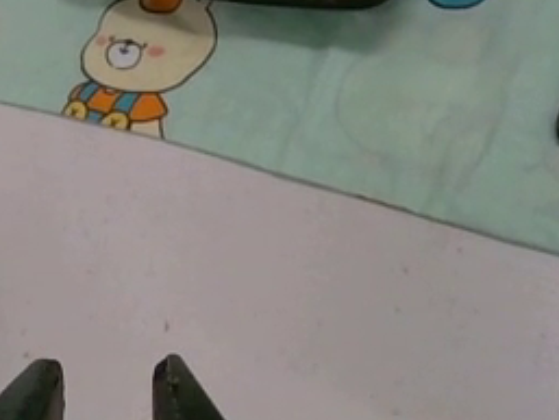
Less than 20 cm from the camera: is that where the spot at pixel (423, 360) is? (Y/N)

N

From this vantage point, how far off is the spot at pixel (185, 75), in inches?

15.8 in

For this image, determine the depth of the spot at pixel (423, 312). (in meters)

0.323 m

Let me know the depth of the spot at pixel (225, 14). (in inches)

16.0 in

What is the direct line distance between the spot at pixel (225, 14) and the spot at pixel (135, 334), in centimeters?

15.4 cm

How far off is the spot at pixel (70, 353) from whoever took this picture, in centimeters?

37.1 cm

